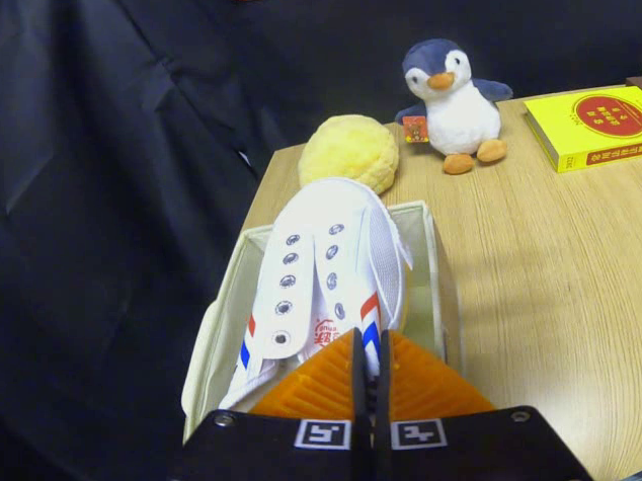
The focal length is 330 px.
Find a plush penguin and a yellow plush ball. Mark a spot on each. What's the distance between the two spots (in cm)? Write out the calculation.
Plush penguin: at (452, 107), depth ≈ 46.6 cm
Yellow plush ball: at (350, 153), depth ≈ 47.0 cm
Difference in the image plane ≈ 16.9 cm
Depth difference = 47.0 - 46.6 = 0.4 cm
Total distance = √(difference in the image plane² + depth difference²) = √(16.9² + 0.4²) = 16.9 cm
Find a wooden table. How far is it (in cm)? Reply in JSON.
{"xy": [624, 295], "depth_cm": 28.2}
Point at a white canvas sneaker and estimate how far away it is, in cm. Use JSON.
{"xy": [320, 264], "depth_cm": 17.2}
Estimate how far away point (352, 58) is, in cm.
71.5
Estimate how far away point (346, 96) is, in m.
0.805
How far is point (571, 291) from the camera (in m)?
0.316
